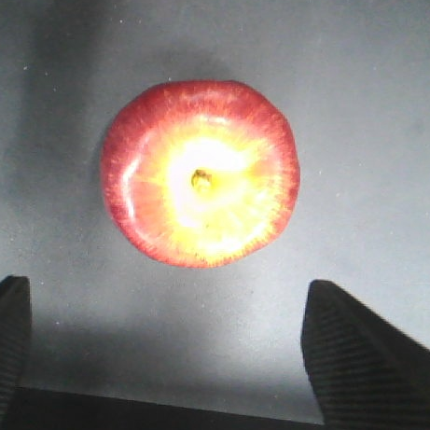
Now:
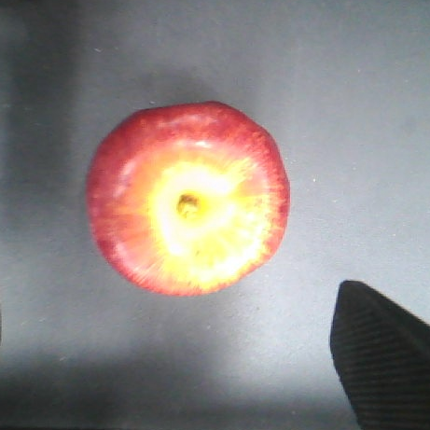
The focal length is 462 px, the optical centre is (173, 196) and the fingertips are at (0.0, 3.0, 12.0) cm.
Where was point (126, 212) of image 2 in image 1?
[142, 179]
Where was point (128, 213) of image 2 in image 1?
[143, 181]
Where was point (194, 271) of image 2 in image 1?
[202, 244]
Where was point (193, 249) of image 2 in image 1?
[203, 222]
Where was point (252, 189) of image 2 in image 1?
[266, 170]
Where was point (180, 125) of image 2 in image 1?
[203, 99]
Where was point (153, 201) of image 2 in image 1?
[169, 171]
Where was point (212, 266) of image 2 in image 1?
[220, 240]
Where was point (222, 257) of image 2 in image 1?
[230, 233]
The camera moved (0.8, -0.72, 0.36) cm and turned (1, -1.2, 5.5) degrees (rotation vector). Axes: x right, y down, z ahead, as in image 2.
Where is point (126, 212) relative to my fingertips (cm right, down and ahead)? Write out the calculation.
In image 1: (142, 179)
Lens distortion: small
Corrected for the turn = (142, 179) rotated by (-1, 1.2, -5.5) degrees = (151, 190)
Shift in x = 151 − 126 = 25 px
Pixels from centre = 151 − 173 = -22 px
Depth = (focal length × move right − pixels from centre × move ahead) / shift = (462 × 0.8 − (-22) × 0.36) / 25 = (369.6 − (-7.92)) / 25 = 377.52 / 25 = 15.1 cm
Right of the camera = (x − centre x) × depth / focal length = (126 − 173) × 15.1 / 462 = -1.5 cm
Down from the camera = (y − centre y) × depth / focal length = (212 − 196) × 15.1 / 462 = 0.5 cm
From the fingertips = (right, down, depth) − fingertips = (-1.5, 0.5, 15.1) − (0.0, 3.0, 12.0) = (-1.5, -2.5, 3.1) cm
Between the fingers? no
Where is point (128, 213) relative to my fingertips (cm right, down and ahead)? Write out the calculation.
In image 1: (143, 181)
Lens distortion: small
Corrected for the turn = (143, 181) rotated by (-1, 1.2, -5.5) degrees = (152, 192)
Shift in x = 152 − 128 = 24 px
Pixels from centre = 152 − 173 = -21 px
Depth = (focal length × move right − pixels from centre × move ahead) / shift = (462 × 0.8 − (-21) × 0.36) / 24 = (369.6 − (-7.56)) / 24 = 377.16 / 24 = 15.7 cm
Right of the camera = (x − centre x) × depth / focal length = (128 − 173) × 15.7 / 462 = -1.5 cm
Down from the camera = (y − centre y) × depth / focal length = (213 − 196) × 15.7 / 462 = 0.6 cm
From the fingertips = (right, down, depth) − fingertips = (-1.5, 0.6, 15.7) − (0.0, 3.0, 12.0) = (-1.5, -2.4, 3.7) cm
Between the fingers? no
